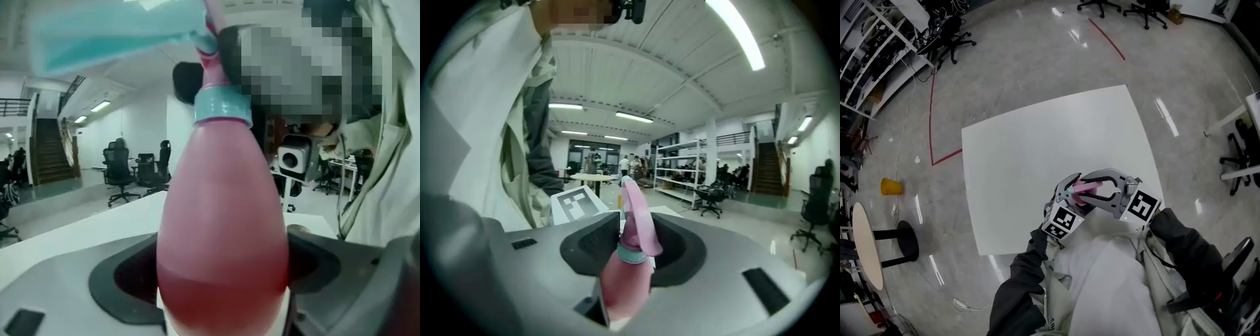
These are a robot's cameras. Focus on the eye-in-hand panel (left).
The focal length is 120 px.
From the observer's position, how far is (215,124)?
2.51 inches

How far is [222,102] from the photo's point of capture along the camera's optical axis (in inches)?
2.51

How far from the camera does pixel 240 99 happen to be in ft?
0.21

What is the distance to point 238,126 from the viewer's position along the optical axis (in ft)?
0.21

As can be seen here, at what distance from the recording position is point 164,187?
8.205ft

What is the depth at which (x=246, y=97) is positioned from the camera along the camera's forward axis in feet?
0.22

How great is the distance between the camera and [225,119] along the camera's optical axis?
2.53 inches

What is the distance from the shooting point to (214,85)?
0.07 meters

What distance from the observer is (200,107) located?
0.224ft

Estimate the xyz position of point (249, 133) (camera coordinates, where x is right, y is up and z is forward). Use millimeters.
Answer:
(21, 19, 65)
